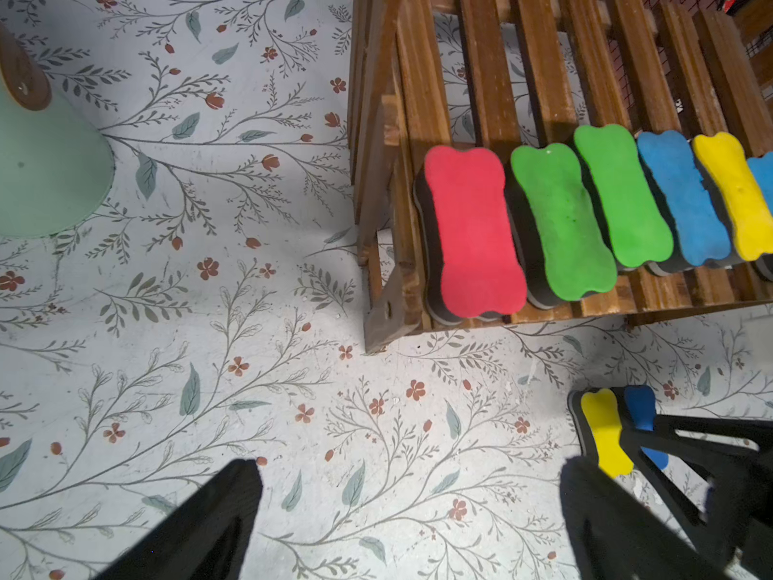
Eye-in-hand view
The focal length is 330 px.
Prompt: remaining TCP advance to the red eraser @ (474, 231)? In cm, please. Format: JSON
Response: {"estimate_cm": 6.5}

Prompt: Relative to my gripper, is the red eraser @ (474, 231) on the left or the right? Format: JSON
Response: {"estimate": "right"}

